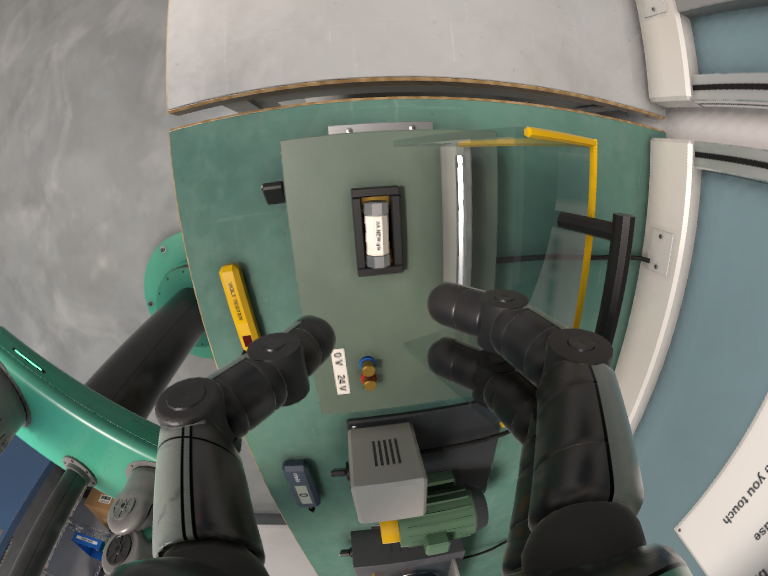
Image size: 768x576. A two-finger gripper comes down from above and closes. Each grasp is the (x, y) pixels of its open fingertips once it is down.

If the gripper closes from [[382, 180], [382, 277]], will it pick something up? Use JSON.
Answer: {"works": true}

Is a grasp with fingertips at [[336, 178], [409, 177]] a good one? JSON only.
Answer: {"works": false, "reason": "slips"}

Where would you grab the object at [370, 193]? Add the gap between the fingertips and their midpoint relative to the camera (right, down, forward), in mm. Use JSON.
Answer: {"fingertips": [[341, 234], [412, 228]], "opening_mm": 64, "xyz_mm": [-6, -51, 300]}

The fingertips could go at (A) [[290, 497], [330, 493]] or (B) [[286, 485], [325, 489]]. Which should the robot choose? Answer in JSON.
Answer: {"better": "B", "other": "off_balance"}

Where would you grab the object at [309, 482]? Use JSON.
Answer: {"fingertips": [[279, 480], [326, 477]]}

